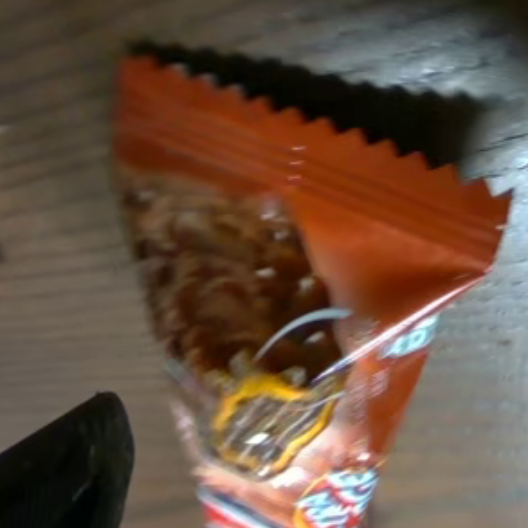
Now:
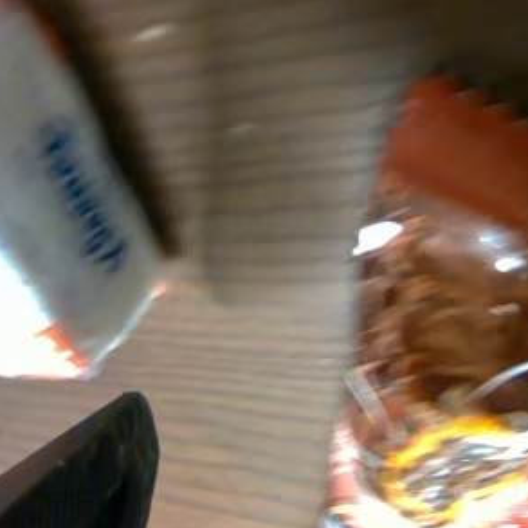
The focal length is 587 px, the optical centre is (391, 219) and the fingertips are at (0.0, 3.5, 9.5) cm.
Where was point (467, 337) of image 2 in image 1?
[241, 303]
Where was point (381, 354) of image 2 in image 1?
[168, 330]
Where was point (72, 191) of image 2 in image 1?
out of view
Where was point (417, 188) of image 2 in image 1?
[156, 167]
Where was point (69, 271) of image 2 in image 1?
out of view
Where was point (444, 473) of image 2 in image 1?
[254, 430]
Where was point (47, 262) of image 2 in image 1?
out of view
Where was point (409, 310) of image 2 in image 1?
[182, 286]
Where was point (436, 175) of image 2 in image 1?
[170, 150]
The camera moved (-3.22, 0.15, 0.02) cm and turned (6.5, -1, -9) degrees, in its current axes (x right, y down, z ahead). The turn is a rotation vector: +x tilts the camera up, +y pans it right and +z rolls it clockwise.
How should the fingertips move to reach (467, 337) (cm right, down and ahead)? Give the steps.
In image 1: (241, 303)
Lens distortion: small
Corrected for the turn = (241, 303) rotated by (-6.5, 1, 9) degrees = (232, 347)
Shift in x = 232 - 467 = -235 px
Pixels from centre = 232 - 391 = -159 px
Depth = (focal length * move right - pixels from centre * move ahead) / shift = (587 * (-3.22) - (-159) * 0.02) / (-235) = (-1890.14 - (-3.18)) / (-235) = -1886.96 / (-235) = 8.0 cm
Right of the camera = (x - centre x) * depth / focal length = (467 - 391) * 8.0 / 587 = 1.0 cm
Down from the camera = (y - centre y) * depth / focal length = (337 - 219) * 8.0 / 587 = 1.6 cm
From the fingertips = (right, down, depth) - fingertips = (1.0, 1.6, 8.0) - (0.0, 3.5, 9.5) = (1.0, -1.9, -1.5) cm
Between the fingers? no
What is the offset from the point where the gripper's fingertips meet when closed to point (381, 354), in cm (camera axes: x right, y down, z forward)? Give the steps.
In image 1: (168, 330)
Lens distortion: small
Corrected for the turn = (168, 330) rotated by (-6.5, 1, 9) degrees = (154, 363)
Shift in x = 154 - 381 = -227 px
Pixels from centre = 154 - 391 = -237 px
Depth = (focal length * move right - pixels from centre * move ahead) / shift = (587 * (-3.22) - (-237) * 0.02) / (-227) = (-1890.14 - (-4.74)) / (-227) = -1885.4 / (-227) = 8.3 cm
Right of the camera = (x - centre x) * depth / focal length = (381 - 391) * 8.3 / 587 = -0.1 cm
Down from the camera = (y - centre y) * depth / focal length = (354 - 219) * 8.3 / 587 = 1.9 cm
From the fingertips = (right, down, depth) - fingertips = (-0.1, 1.9, 8.3) - (0.0, 3.5, 9.5) = (-0.1, -1.6, -1.2) cm
Between the fingers? no
